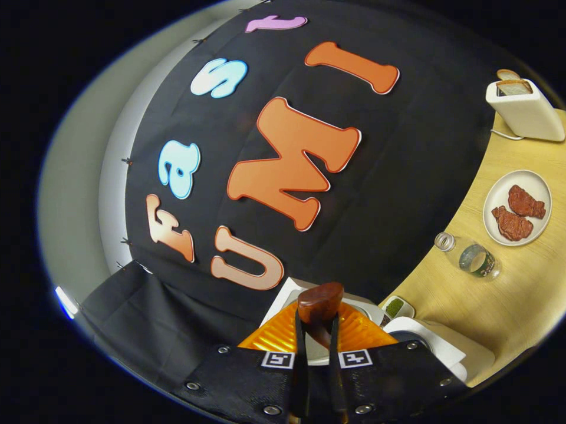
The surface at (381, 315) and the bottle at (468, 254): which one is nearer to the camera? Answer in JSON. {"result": "bottle at (468, 254)"}
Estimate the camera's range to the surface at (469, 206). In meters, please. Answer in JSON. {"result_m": 0.351}
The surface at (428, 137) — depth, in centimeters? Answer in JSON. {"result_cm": 40.0}
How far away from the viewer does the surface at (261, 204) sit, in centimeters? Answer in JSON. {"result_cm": 59.8}
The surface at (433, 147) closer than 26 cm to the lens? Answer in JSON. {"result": false}
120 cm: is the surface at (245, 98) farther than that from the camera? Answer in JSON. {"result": false}
